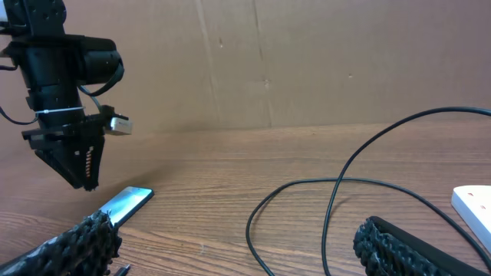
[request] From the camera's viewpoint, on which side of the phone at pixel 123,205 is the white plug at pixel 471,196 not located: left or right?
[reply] left
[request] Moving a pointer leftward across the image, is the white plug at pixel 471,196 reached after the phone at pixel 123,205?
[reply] no
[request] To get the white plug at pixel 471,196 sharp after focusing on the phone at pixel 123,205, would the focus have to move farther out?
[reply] no
